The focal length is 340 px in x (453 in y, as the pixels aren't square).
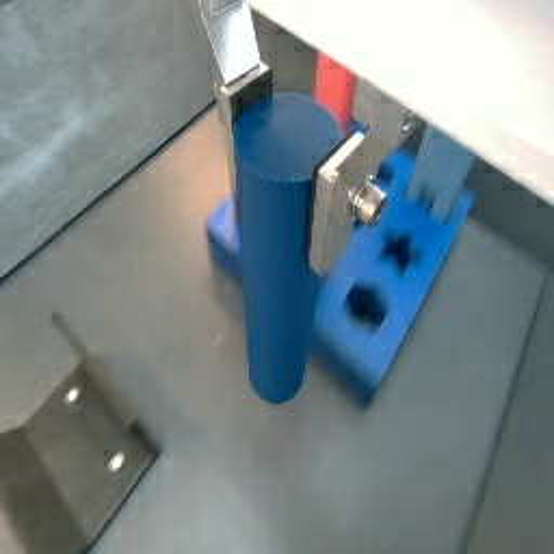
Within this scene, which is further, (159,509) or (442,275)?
(442,275)

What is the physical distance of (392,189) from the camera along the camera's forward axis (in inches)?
16.02

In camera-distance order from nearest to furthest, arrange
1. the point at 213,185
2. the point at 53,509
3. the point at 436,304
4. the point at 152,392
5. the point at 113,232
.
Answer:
the point at 53,509
the point at 152,392
the point at 436,304
the point at 113,232
the point at 213,185

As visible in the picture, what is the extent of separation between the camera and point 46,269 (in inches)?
16.63

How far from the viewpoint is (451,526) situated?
0.297 metres

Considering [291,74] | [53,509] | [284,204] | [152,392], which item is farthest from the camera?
[291,74]

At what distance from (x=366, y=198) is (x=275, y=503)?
0.268 metres

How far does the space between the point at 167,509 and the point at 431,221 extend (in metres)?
0.355

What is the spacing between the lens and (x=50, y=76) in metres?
0.442

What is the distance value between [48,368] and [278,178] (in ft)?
1.207

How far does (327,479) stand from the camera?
31.5 centimetres

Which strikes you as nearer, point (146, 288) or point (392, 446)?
point (392, 446)

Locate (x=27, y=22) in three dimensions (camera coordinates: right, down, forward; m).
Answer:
(-0.312, -0.244, 0.430)

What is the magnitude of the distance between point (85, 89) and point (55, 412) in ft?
1.067

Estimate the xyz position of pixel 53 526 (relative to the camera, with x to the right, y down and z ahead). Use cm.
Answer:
(-18.3, 15.8, 28.1)

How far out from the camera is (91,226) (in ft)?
1.487

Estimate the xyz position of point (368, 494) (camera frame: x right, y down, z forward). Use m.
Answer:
(0.090, 0.151, 0.309)

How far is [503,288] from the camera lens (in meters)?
0.403

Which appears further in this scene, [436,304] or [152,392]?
[436,304]

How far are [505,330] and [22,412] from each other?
52.6 centimetres

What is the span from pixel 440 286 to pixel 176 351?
1.034ft

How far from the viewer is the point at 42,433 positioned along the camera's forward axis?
0.328m

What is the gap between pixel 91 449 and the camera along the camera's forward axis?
0.322 meters
